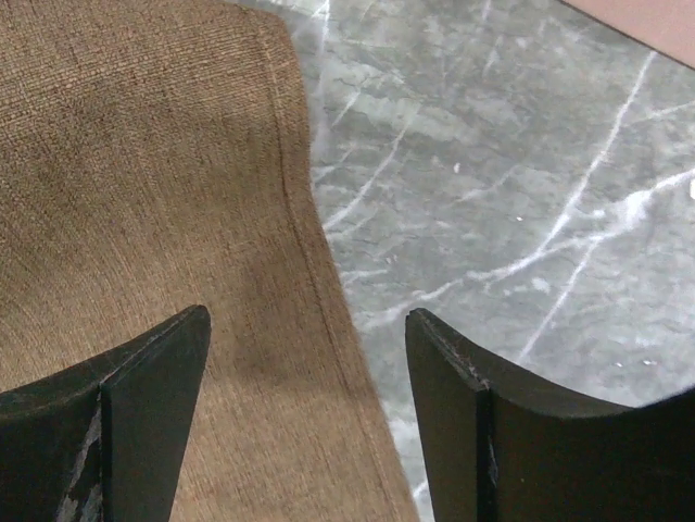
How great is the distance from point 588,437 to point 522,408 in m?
0.020

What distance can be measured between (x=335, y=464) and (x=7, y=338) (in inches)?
5.13

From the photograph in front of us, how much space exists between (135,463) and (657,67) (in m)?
0.243

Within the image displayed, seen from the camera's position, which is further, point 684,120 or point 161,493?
point 684,120

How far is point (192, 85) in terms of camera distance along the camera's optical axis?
15.3 centimetres

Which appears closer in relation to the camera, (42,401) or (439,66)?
(42,401)

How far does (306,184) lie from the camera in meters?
0.178

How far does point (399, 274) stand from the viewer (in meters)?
0.190

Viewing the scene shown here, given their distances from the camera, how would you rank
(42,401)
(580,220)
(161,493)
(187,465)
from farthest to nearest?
(580,220), (187,465), (161,493), (42,401)

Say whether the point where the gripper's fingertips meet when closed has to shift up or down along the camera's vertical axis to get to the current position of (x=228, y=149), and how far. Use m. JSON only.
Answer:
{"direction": "up", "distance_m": 0.058}

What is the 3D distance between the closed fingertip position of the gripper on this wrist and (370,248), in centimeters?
4.9

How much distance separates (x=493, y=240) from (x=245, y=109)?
0.111 meters

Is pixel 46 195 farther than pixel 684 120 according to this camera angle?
No

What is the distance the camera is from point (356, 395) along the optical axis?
0.189 m

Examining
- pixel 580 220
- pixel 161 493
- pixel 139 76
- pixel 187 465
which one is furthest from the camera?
pixel 580 220

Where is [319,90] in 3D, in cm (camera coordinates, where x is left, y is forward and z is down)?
(1.1, 17.7, -6.4)

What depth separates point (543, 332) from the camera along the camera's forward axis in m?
0.206

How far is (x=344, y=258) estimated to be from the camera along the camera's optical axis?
18.4 cm

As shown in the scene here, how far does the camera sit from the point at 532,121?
0.197m

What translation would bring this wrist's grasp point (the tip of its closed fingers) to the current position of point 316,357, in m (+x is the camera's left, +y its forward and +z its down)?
(-0.001, 0.035, 0.019)

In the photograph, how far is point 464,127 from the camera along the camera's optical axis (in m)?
0.190

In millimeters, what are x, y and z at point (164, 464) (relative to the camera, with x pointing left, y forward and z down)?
(43, 107, 47)

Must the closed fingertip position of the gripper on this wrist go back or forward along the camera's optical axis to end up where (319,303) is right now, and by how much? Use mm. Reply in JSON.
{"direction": "forward", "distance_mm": 34}

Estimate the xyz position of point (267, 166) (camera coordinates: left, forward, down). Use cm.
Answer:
(3.0, 17.3, -3.5)

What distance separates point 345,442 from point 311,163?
0.111 meters

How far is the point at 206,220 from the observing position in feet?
0.560

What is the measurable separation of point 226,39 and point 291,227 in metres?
0.068
